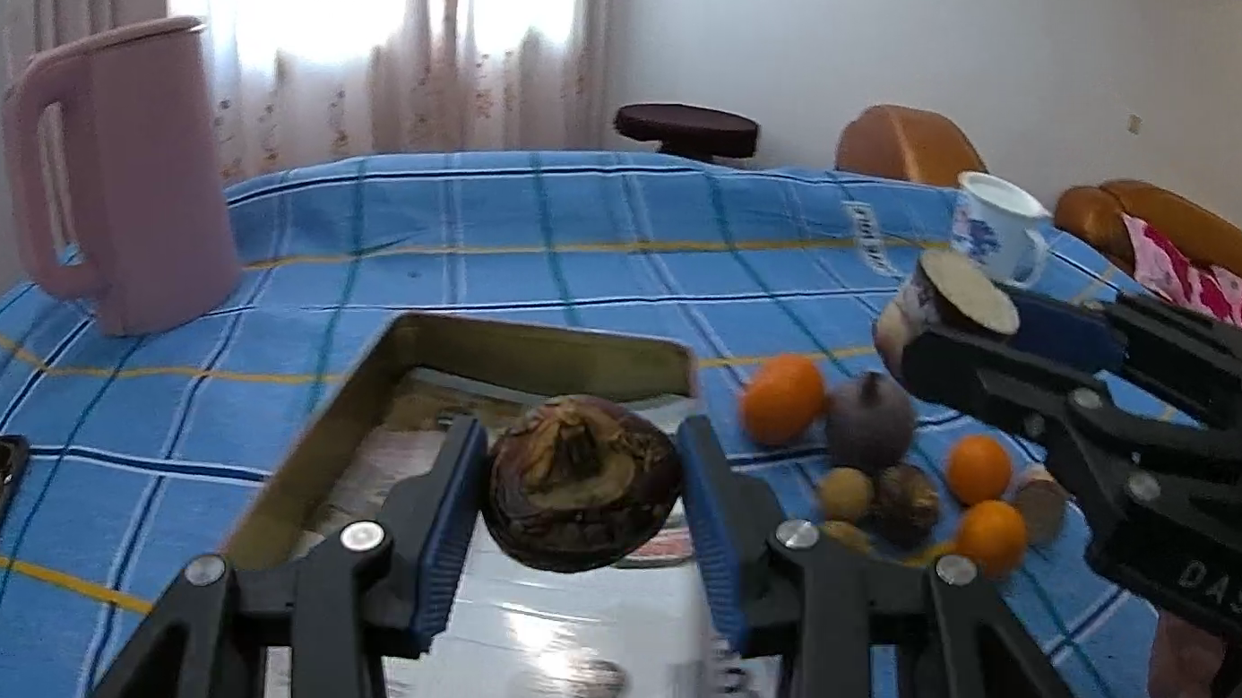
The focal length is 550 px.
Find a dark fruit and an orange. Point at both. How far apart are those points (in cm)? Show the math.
Dark fruit: pixel (583, 483), depth ~ 9.8 cm
Orange: pixel (977, 470), depth ~ 20.2 cm
Offset in the image plane ~ 19.6 cm
Depth offset = 20.2 - 9.8 = 10.4 cm
Total distance = sqrt(offset in the image plane**2 + depth offset**2) = sqrt(19.6**2 + 10.4**2) = 22.2 cm
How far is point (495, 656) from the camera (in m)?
0.153
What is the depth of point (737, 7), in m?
2.234
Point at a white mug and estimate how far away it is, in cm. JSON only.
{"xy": [996, 219], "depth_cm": 40.0}
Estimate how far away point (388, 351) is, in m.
0.254
